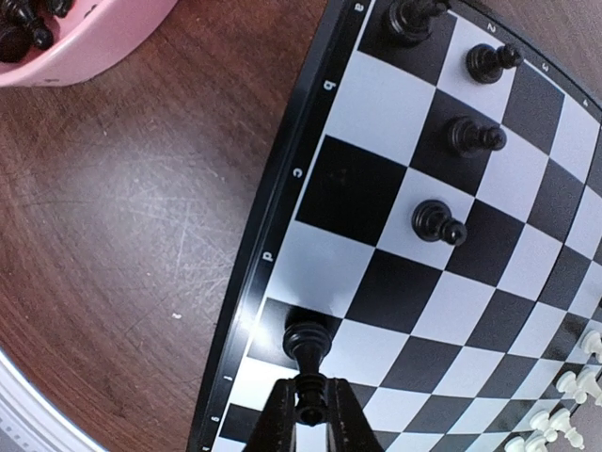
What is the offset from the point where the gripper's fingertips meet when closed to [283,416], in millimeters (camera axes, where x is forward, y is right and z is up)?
(-21, -7, 6)

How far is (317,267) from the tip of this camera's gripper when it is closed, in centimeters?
4.5

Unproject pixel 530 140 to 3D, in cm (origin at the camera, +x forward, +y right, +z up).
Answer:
(10.8, 9.4, 3.4)

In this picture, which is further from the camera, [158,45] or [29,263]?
[29,263]

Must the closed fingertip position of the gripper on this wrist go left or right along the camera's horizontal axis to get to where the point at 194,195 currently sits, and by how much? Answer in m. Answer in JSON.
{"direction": "left", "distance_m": 0.047}

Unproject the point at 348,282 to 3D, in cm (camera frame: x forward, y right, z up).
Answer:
(11.8, 1.6, -2.2)

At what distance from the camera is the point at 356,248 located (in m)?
0.12

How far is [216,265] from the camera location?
132 millimetres

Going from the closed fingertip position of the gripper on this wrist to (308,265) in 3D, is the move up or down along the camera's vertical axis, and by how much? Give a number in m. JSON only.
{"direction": "up", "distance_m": 0.039}

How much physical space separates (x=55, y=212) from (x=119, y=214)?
0.04 meters

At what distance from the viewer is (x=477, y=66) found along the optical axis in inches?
3.73

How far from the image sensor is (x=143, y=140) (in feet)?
0.38

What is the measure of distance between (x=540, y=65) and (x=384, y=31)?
0.07m

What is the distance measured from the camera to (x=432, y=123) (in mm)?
105

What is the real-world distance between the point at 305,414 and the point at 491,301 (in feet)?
0.32

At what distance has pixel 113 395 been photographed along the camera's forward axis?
0.499ft

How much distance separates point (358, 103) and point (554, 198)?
0.10 meters

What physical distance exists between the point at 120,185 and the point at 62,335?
0.341ft

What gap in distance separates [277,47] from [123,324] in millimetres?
147

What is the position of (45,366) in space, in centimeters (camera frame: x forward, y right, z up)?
(14.7, -17.1, -9.4)

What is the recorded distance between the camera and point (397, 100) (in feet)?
0.34

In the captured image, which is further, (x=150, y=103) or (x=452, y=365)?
(x=452, y=365)

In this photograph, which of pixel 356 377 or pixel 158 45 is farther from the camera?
pixel 356 377

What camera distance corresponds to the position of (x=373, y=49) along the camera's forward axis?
0.10 meters

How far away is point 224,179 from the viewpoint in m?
0.12
